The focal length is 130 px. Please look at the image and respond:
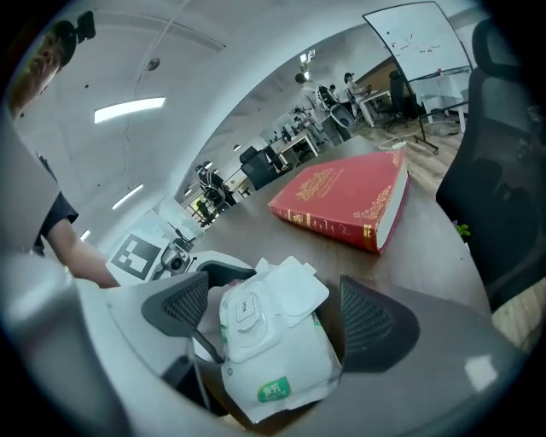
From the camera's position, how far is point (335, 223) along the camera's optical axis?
154 millimetres

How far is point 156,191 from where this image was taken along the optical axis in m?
4.094

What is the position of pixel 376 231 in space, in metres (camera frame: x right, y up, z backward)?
(0.103, -0.018, -0.108)

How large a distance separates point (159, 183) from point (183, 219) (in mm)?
1842

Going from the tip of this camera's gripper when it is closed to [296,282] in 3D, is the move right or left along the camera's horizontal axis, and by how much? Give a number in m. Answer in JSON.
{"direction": "right", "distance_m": 0.035}

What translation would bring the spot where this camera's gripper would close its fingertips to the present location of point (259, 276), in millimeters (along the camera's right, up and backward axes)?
(-14, -46, -86)

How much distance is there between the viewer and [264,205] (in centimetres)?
53.9

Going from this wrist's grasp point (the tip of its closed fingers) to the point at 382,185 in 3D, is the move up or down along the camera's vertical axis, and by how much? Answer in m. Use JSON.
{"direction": "up", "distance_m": 0.089}

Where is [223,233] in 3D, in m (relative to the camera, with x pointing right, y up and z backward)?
(-0.250, -0.099, -0.626)

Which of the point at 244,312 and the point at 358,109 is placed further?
the point at 358,109

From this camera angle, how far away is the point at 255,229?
41.7 cm

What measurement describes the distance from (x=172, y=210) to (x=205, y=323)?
229.64 inches

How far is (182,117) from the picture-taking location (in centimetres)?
256.7

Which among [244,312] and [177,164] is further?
[177,164]

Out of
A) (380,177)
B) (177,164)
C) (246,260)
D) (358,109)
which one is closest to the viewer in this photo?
(380,177)

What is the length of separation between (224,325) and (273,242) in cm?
18.9

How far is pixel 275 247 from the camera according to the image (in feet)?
0.902

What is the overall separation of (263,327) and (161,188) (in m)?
6.265

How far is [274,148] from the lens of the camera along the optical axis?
326.4cm

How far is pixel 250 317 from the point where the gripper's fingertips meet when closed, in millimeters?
78

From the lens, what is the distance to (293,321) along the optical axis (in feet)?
0.339

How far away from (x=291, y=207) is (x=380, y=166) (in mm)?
175

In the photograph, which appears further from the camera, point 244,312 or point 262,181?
point 262,181

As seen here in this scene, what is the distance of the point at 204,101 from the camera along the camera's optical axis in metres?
2.320

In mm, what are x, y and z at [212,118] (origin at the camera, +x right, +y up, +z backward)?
(-1517, 2375, -2592)

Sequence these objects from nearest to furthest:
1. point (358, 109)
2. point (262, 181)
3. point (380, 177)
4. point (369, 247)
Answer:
1. point (369, 247)
2. point (380, 177)
3. point (262, 181)
4. point (358, 109)

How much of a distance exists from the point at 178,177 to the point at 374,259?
534.4cm
